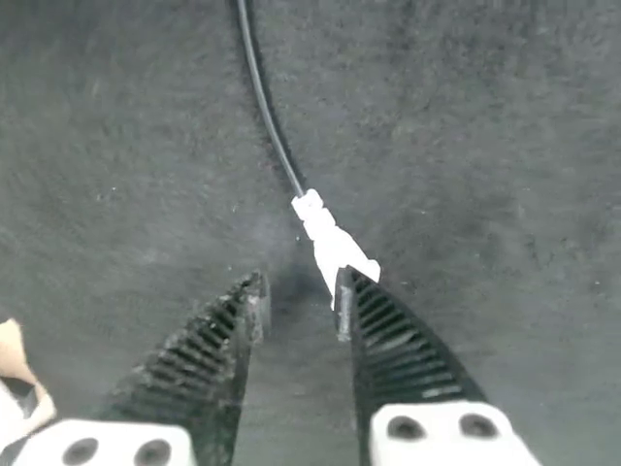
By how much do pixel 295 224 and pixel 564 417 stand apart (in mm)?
154

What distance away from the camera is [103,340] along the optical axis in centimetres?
17.0

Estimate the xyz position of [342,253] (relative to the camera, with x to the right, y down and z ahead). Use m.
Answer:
(0.013, 0.010, 0.152)

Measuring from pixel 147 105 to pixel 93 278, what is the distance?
67 mm

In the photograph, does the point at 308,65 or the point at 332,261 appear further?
the point at 332,261

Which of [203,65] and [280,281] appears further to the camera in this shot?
[280,281]

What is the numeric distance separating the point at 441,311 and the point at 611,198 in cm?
6.8

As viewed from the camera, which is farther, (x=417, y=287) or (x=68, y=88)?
(x=417, y=287)

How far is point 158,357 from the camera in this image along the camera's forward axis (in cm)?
9.5

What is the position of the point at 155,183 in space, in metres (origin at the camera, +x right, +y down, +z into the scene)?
(-0.048, -0.014, 0.141)

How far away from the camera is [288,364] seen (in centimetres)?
17.7

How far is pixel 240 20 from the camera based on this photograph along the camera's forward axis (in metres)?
0.119

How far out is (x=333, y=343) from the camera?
6.79 inches

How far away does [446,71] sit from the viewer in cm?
12.6

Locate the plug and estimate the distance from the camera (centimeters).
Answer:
(335,250), 15.2 centimeters

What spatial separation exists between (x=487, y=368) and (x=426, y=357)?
103 mm

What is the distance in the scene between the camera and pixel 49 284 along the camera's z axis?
0.519 feet

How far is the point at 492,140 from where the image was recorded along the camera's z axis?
136 mm
